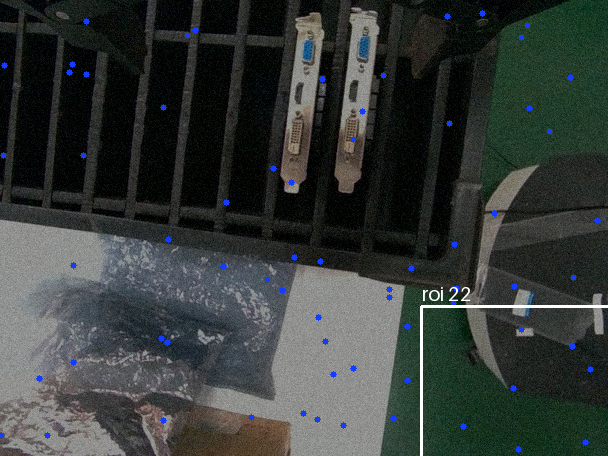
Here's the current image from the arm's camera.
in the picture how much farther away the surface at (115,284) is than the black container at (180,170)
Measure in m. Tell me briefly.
Around 0.128 m deeper.
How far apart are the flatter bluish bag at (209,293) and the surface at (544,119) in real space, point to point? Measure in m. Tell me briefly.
I'd say 1.040 m.
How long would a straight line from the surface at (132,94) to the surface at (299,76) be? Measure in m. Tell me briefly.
About 0.174 m apart.
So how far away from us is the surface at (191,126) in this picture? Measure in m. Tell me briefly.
Around 0.302 m.
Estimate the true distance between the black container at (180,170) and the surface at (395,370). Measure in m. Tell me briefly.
0.972 m
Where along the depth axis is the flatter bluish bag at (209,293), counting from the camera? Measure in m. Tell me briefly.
Around 0.413 m.
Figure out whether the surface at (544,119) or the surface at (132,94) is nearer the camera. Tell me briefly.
The surface at (132,94) is closer.
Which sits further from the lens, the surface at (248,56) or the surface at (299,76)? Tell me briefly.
I'd go with the surface at (248,56).
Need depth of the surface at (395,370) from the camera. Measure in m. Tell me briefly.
Somewhere near 1.070 m.
